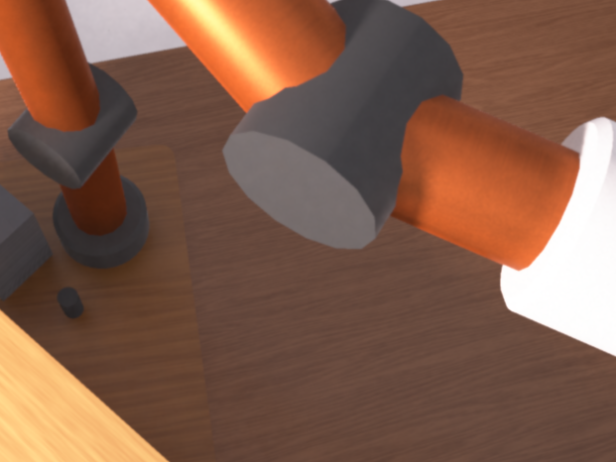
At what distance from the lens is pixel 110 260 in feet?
2.054

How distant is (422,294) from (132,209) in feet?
0.793

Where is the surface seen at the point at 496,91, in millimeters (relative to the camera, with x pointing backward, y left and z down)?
(-755, -172, -127)

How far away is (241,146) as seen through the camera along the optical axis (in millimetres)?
247

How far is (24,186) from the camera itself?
0.664 meters

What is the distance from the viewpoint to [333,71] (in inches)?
9.46

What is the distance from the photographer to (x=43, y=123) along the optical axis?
18.61 inches

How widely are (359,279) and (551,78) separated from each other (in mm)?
275

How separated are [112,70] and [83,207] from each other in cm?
19.6

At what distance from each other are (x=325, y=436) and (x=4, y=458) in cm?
30.2

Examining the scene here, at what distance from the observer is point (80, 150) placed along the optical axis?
1.586ft

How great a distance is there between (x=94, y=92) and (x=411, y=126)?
0.933 feet

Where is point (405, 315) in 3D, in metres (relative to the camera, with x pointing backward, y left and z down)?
(-0.658, -0.078, 0.068)

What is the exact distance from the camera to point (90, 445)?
361 mm

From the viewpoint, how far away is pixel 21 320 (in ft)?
2.031

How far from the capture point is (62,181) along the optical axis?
0.512 m

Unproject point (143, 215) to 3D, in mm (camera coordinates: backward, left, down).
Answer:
(-629, 128, -12)
